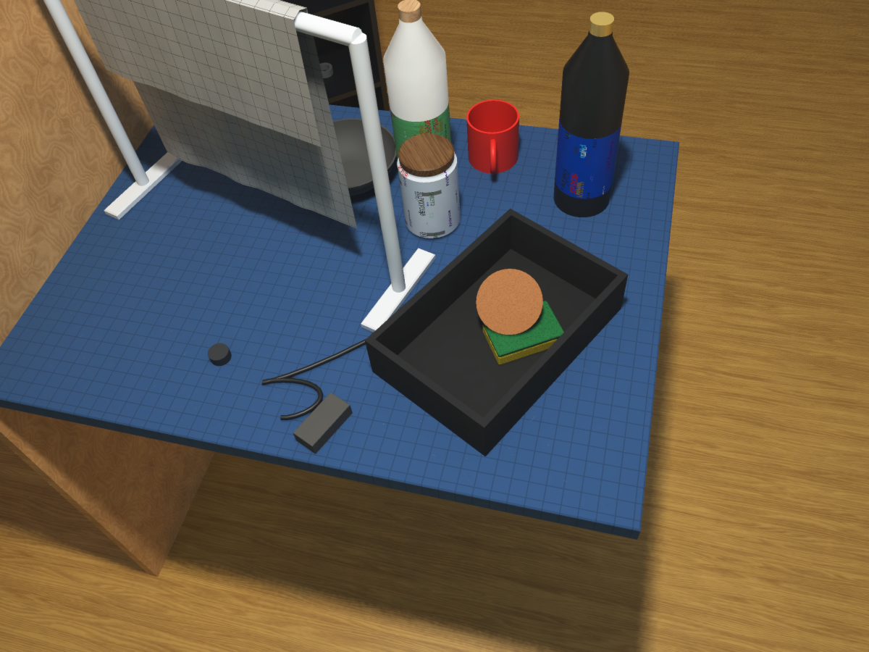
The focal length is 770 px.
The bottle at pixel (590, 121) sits 3 feet from the camera.
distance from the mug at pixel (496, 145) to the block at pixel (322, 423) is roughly 2 feet
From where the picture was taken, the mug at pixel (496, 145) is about 4 feet away.
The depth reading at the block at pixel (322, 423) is 3 feet.
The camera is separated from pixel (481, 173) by 4 feet.
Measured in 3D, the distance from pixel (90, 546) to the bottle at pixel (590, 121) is 5 feet.
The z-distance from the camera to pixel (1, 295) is 4 feet.
